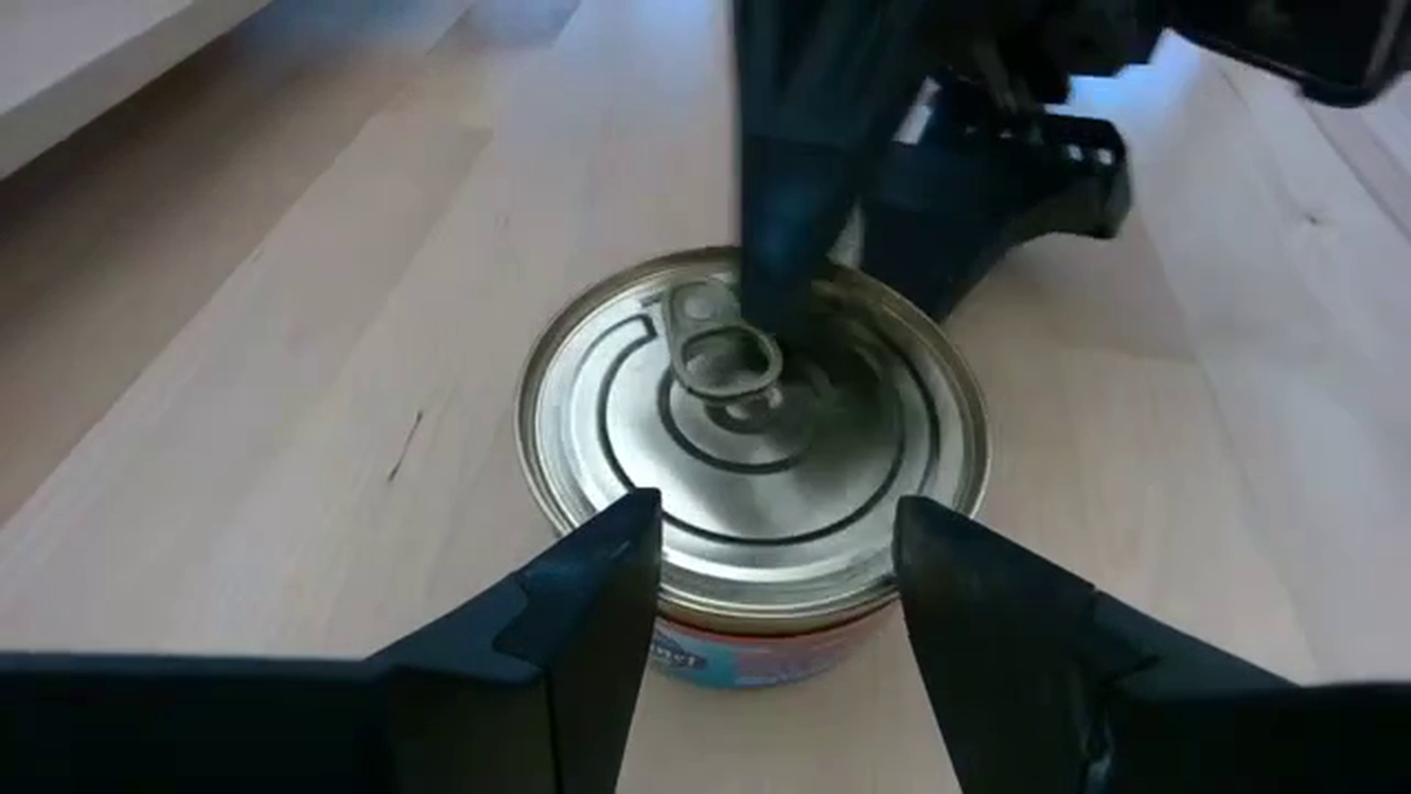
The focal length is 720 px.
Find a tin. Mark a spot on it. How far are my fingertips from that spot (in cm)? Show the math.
Where the fingertips would meet: pixel (777, 531), depth ≈ 11.0 cm
Tin: pixel (785, 459), depth ≈ 12.0 cm
Ahead = object depth − fingertip depth = 12.0 − 11.0 = 1.0 cm
Right of the fingertips ≈ 0.2 cm
Down from the fingertips ≈ -1.0 cm
Total distance = √(ahead² + right² + down²) = √(1.0² + 0.2² + (-1.0)²) = 1.4 cm
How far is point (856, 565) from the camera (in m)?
0.11
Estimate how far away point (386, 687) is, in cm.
3.4
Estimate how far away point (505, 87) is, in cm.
27.7
